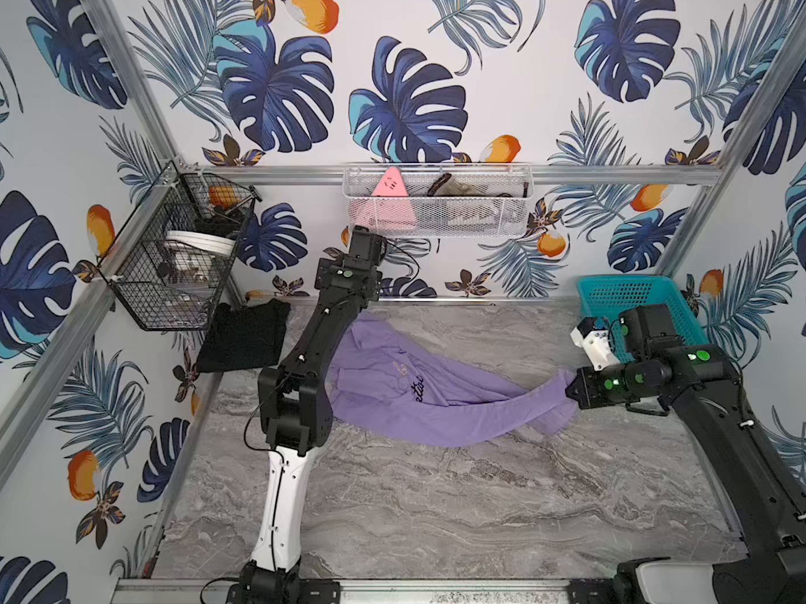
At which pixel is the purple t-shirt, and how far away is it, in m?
(393, 384), 1.051 m
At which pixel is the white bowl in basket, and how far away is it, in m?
(209, 245), 0.814 m
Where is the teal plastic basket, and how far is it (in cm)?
(607, 298), 118.7 cm
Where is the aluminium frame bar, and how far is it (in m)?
(448, 174), 0.918 m
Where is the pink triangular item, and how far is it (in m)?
(389, 206), 0.883 m
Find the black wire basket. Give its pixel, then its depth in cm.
(168, 269), 94.5 cm
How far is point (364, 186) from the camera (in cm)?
94.6
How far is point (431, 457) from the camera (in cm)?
94.6
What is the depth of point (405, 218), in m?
0.905
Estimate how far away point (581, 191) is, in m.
1.017
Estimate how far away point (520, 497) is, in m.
0.891
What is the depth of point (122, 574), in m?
0.801
